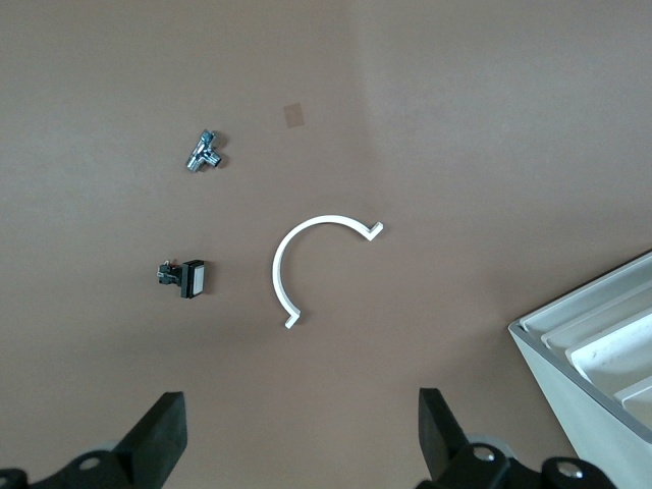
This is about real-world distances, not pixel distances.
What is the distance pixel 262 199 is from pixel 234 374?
26.8 centimetres

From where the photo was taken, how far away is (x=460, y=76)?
525 millimetres

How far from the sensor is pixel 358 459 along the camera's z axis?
0.615 m

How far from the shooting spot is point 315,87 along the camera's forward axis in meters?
0.531

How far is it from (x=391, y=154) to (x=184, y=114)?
28.9cm

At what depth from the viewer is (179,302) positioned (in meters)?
0.581

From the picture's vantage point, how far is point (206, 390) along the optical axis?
0.602 meters

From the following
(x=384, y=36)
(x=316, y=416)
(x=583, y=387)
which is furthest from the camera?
(x=316, y=416)

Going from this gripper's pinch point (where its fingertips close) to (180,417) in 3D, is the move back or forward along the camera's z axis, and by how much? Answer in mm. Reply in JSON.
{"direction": "back", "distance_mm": 19}

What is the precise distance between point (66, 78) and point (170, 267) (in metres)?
0.292

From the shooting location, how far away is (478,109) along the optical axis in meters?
0.532

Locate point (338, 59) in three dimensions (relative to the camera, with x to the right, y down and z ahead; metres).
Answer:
(0.013, -0.253, 0.525)

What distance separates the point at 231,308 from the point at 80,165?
0.960 ft

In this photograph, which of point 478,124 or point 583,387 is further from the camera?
point 478,124

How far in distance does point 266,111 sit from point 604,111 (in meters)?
0.458

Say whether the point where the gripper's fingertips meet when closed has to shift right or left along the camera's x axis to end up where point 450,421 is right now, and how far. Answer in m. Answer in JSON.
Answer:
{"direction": "right", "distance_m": 0.048}

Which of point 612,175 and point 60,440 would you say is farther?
point 60,440

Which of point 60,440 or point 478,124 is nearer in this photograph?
point 478,124

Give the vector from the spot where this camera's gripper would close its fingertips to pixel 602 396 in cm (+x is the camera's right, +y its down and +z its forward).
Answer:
(26.9, 7.8, 20.6)

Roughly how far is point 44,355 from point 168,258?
253 millimetres

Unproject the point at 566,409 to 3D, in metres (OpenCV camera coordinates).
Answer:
(0.306, 0.206, 0.503)

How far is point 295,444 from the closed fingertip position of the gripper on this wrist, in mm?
512

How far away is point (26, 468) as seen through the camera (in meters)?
0.625

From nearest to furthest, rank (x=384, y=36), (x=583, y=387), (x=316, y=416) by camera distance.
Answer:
(x=583, y=387)
(x=384, y=36)
(x=316, y=416)

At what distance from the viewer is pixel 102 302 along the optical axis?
58.4 cm

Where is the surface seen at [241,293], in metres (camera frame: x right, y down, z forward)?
(-0.127, 0.066, 0.577)

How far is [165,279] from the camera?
55.8 centimetres
